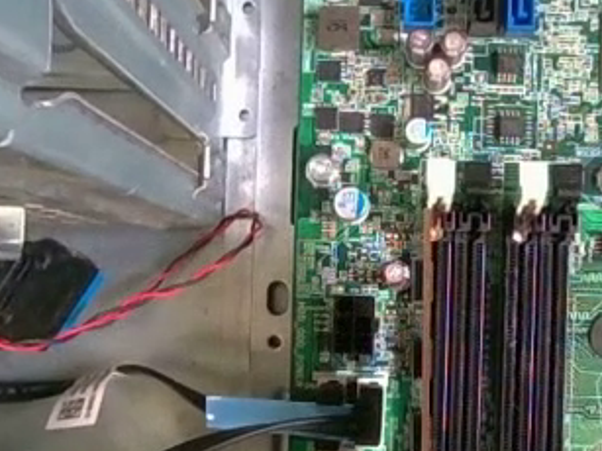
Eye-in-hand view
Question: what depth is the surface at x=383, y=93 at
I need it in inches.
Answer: Approximately 7.7 in

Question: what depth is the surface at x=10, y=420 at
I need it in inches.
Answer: Approximately 8.2 in

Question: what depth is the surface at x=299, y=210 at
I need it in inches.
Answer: Approximately 7.7 in

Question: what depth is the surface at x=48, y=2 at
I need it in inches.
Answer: Approximately 3.7 in

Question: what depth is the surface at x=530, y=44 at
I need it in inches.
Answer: Approximately 7.6 in

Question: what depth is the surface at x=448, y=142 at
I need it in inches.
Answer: Approximately 7.6 in

